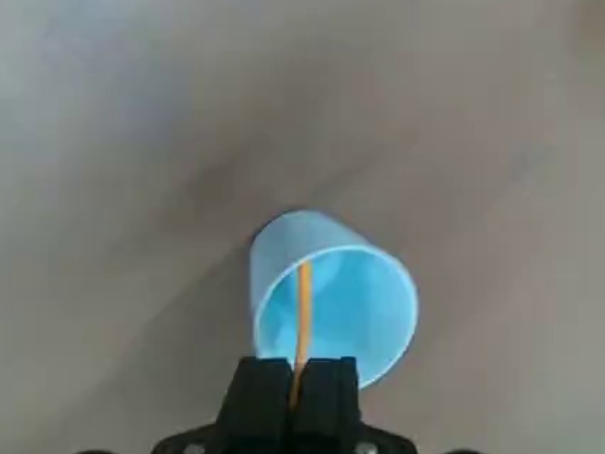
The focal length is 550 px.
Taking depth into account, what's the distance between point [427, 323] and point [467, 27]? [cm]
Somewhere around 18.6 cm.
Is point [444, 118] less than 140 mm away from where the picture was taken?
No.
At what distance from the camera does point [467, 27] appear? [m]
Depth: 0.296 m.
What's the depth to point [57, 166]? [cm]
The camera is 27.5 cm from point [57, 166].
